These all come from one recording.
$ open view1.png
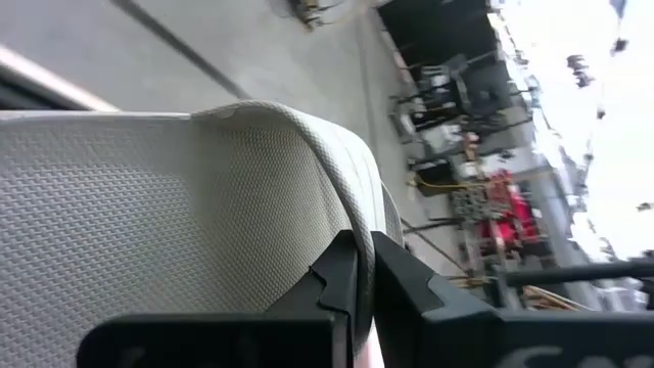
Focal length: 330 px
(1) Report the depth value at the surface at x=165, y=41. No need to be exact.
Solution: ~5 feet
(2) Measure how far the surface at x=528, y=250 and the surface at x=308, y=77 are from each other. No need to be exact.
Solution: ~12 feet
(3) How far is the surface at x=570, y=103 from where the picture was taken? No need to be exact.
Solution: ~14 feet
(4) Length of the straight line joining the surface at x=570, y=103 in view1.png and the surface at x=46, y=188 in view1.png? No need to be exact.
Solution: ~18 feet
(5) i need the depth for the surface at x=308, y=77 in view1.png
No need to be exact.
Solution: ~8 feet
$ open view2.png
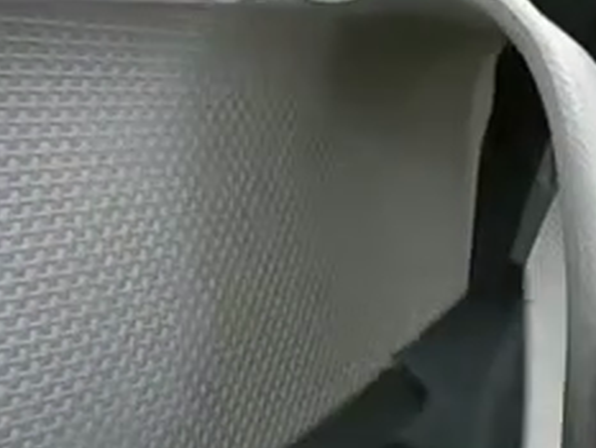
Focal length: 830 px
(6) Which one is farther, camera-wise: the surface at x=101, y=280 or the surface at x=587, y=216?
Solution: The surface at x=101, y=280
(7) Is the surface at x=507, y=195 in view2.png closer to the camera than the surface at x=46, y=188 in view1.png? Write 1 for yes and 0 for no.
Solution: 0
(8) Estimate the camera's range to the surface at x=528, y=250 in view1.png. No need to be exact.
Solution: ~14 feet
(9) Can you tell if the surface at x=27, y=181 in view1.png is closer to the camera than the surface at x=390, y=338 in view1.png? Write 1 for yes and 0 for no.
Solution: 0
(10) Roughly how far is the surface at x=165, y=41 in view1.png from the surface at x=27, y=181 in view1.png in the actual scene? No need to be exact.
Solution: ~5 feet
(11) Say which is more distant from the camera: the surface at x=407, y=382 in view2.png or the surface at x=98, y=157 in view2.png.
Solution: The surface at x=98, y=157 in view2.png
